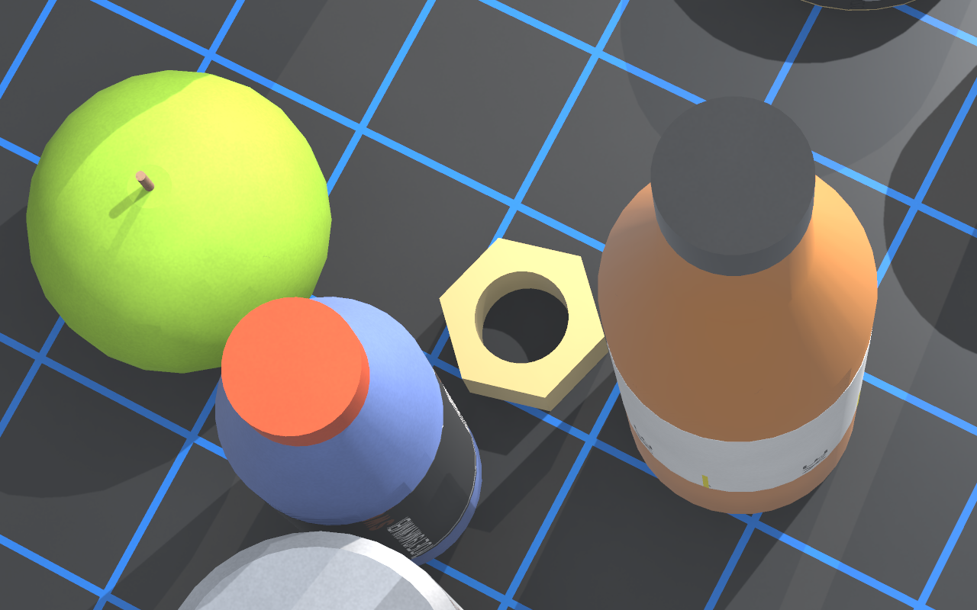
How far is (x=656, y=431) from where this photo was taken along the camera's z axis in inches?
25.17

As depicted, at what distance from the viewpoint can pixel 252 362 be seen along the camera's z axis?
58.4 cm

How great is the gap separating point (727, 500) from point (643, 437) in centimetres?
3.9

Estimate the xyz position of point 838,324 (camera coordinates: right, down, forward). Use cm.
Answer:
(7.3, 0.4, 57.3)

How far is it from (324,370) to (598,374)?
164 mm

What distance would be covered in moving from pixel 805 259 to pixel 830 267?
0.03 m

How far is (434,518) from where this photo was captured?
68.2 cm

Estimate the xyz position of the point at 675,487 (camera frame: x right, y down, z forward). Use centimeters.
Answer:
(4.8, 4.7, 71.3)

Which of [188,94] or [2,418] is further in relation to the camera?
[2,418]

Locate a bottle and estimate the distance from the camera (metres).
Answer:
[738, 310], 0.544 metres

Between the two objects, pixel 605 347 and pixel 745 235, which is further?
pixel 605 347

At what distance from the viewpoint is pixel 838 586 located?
715 millimetres

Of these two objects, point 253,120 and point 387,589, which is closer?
point 387,589

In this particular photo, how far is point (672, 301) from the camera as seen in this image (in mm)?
557

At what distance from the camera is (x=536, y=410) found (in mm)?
733

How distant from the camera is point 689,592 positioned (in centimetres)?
71.9

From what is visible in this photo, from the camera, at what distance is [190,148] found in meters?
0.68

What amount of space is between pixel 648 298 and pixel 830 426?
9.1 centimetres
